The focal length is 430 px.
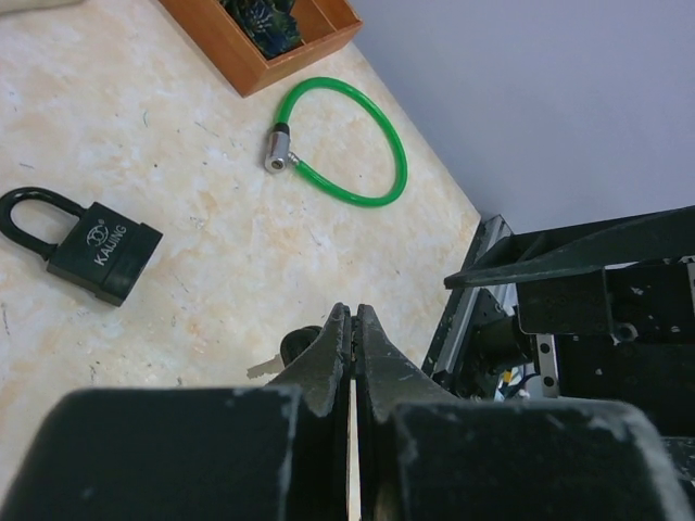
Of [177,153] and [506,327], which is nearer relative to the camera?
[177,153]

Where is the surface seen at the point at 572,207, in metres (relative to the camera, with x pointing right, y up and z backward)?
(0.374, 0.091, -0.718)

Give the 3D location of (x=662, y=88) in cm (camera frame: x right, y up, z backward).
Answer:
(42.7, 23.8, -57.8)

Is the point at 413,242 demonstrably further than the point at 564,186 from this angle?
No

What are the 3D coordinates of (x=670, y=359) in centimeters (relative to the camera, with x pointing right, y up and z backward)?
(15.8, -4.9, -20.9)

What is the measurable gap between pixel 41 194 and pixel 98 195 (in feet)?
0.131

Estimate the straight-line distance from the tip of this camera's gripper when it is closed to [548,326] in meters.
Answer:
0.151

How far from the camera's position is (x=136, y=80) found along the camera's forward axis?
0.360 m

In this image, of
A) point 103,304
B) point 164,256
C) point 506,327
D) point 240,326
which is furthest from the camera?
point 506,327

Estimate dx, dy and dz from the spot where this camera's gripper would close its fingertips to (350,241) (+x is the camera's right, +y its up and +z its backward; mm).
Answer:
(-4, 41, -322)

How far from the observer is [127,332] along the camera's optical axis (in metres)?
0.280

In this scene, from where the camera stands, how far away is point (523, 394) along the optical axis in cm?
57.2

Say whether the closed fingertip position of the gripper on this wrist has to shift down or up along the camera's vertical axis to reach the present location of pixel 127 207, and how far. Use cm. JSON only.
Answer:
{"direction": "up", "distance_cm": 5.9}

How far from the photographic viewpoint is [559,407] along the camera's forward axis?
35 millimetres

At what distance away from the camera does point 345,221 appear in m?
0.479

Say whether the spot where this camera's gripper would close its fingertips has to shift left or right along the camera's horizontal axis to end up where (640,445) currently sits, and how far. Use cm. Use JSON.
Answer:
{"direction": "right", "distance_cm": 2.2}

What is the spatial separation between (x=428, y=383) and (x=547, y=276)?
0.146 m

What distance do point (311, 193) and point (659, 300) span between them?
32.8cm

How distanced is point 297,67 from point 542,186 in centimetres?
45.6

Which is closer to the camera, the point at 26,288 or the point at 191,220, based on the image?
the point at 26,288

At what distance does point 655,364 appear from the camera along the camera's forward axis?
0.702ft

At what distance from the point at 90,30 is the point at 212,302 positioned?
0.248 metres

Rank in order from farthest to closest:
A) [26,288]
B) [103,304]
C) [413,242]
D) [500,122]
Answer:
[500,122] → [413,242] → [103,304] → [26,288]

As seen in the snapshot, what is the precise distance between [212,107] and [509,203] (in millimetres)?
546

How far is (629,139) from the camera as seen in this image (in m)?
0.628

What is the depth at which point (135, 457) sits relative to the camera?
0.106 ft

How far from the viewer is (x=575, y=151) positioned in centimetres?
66.9
